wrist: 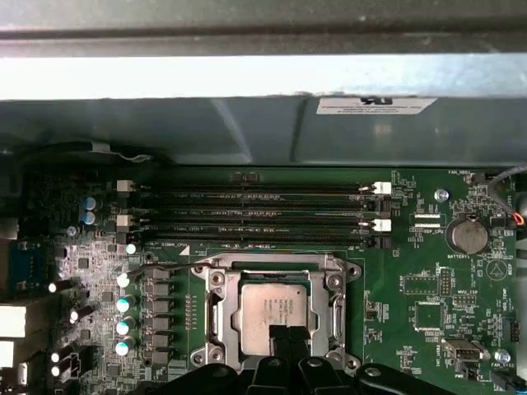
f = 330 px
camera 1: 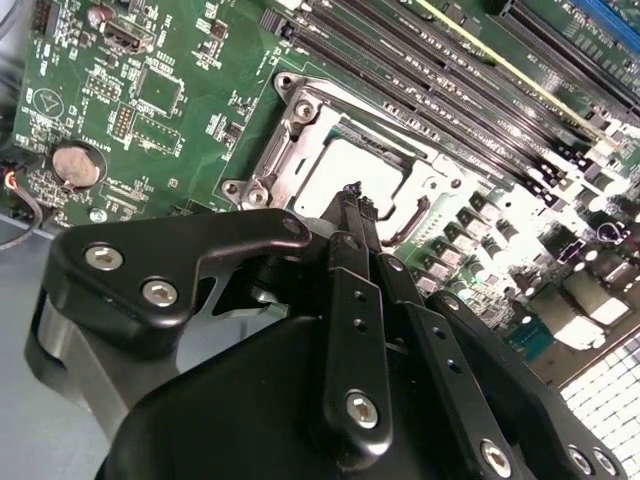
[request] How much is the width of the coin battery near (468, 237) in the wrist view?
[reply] 0.9 in
